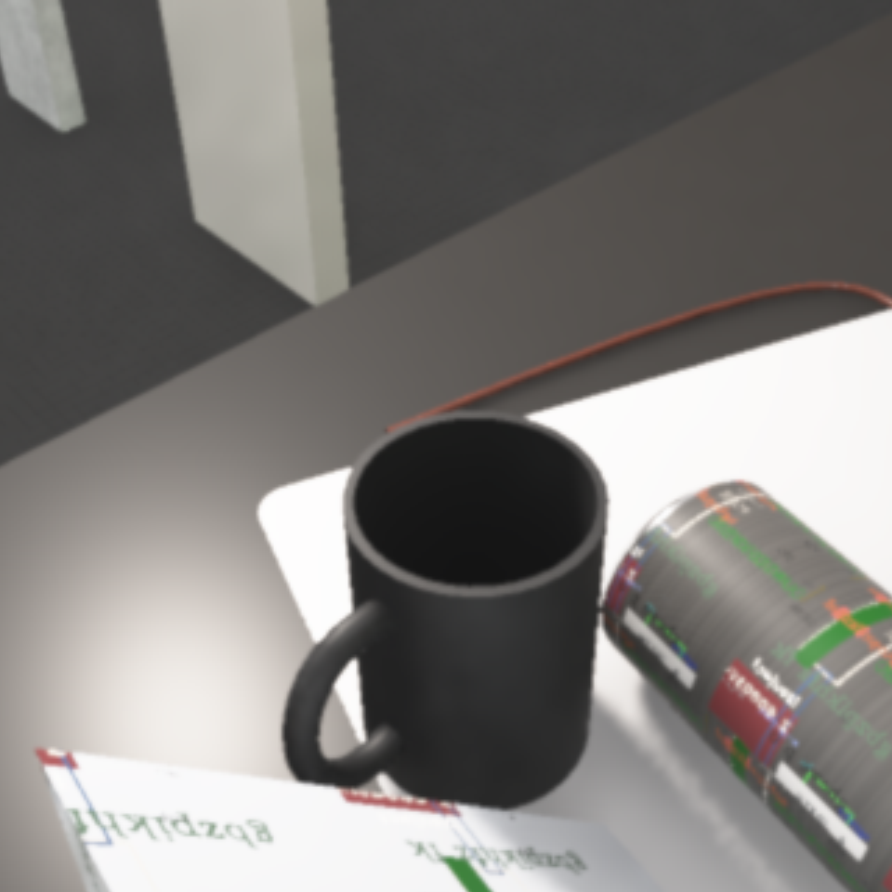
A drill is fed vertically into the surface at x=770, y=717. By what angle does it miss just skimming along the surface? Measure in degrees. Approx. 30 deg
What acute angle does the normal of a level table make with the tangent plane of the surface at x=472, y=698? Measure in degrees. Approx. 0 deg
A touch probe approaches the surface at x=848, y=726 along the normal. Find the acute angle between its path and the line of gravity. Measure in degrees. Approx. 37 deg
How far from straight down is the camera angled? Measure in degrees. Approx. 48 deg
